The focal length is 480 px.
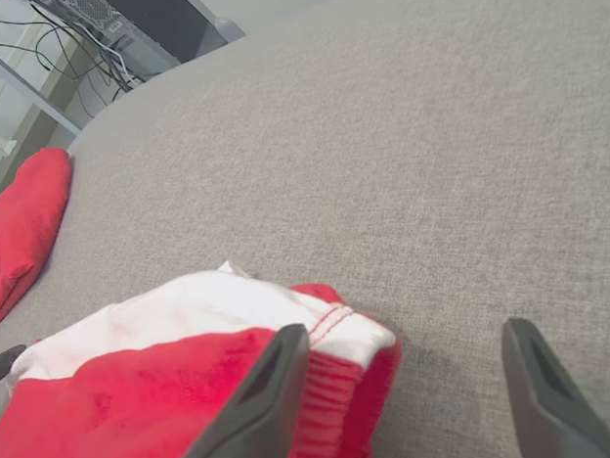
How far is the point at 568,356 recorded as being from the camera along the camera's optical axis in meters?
0.123

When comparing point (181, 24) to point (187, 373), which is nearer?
point (187, 373)

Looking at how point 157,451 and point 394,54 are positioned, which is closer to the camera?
point 157,451

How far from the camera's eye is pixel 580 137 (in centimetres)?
15.8

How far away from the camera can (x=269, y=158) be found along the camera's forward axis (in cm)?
29.3

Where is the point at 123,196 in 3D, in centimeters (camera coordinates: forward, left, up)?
(41.7, 13.9, 2.3)

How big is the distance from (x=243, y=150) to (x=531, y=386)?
0.871 ft

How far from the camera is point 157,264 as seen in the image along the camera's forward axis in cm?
31.8

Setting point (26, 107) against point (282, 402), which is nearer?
point (282, 402)

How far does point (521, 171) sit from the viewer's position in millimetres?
166

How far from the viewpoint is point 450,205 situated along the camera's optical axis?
0.592ft

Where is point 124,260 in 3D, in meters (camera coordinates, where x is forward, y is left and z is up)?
(0.357, 0.121, -0.024)

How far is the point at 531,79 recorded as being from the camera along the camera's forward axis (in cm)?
18.8

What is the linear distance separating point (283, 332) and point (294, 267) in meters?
0.118

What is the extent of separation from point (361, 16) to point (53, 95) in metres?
1.982

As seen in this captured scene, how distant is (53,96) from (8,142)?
0.282m

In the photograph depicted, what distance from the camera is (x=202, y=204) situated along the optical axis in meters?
0.321
